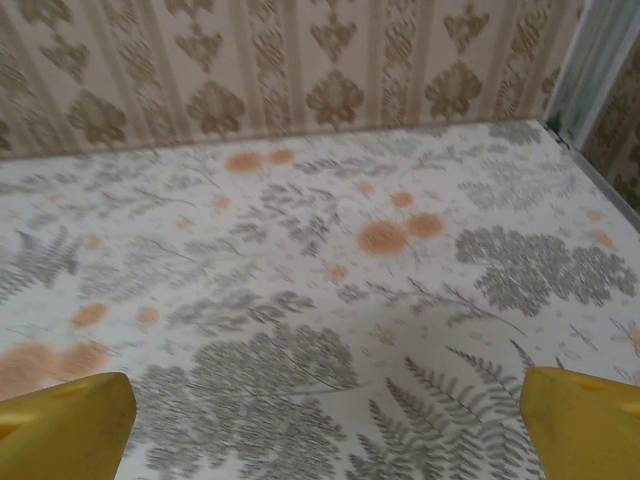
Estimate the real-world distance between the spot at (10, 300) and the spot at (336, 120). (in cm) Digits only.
37.4

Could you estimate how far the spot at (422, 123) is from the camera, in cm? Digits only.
49.5

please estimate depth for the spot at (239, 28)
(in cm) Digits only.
40.3

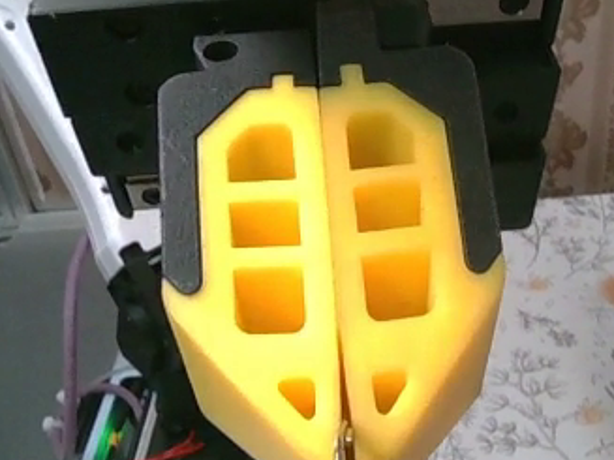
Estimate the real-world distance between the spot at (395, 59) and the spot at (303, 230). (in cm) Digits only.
3.4

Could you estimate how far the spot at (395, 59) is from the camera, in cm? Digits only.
12.0

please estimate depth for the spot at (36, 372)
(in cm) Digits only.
57.5

